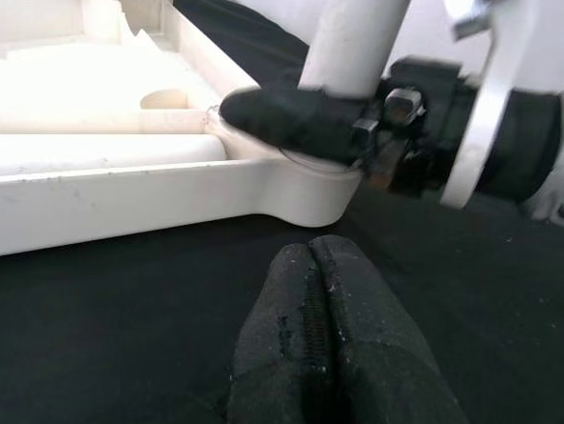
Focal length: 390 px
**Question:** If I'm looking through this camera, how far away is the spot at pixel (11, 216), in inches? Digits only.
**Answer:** 6.2

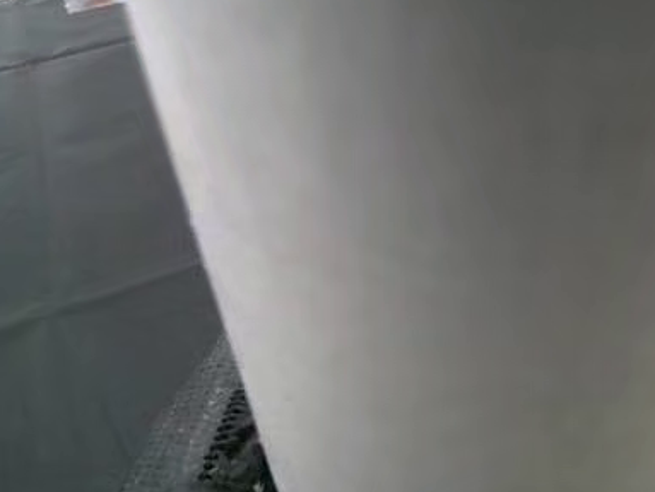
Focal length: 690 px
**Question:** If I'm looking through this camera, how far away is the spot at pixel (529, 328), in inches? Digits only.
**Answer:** 1.8

